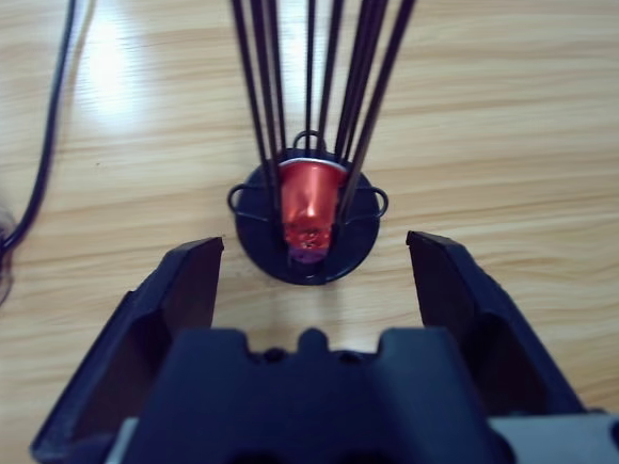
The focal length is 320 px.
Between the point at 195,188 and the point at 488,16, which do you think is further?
the point at 488,16

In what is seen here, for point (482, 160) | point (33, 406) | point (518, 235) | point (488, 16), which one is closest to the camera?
point (33, 406)

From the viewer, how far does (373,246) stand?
23.6cm

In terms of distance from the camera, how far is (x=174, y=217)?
0.806 feet

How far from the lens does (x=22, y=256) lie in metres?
0.23

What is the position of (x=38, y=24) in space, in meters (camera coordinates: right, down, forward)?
(-0.258, -0.199, 0.307)

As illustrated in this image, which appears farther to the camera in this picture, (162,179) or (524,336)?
(162,179)

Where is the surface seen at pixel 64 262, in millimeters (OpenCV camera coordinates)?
(-179, 23, 230)

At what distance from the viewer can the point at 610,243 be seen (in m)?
0.26

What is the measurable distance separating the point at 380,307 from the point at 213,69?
252 mm

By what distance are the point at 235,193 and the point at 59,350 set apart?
0.16 m

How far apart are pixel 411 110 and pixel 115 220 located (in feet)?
0.86

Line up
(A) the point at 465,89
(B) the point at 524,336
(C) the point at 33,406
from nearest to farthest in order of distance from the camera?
1. (B) the point at 524,336
2. (C) the point at 33,406
3. (A) the point at 465,89

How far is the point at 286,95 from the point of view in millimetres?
290

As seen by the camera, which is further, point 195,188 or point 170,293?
point 195,188

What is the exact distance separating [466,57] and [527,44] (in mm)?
72

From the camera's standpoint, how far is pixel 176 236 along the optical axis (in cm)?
24.0

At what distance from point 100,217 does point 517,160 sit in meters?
0.34

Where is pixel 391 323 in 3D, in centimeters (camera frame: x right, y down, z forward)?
(5.9, 6.7, 22.5)

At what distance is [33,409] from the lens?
195mm

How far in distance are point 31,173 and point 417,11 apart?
38.2 cm

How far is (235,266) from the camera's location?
0.23m

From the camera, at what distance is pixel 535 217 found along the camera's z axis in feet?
0.85
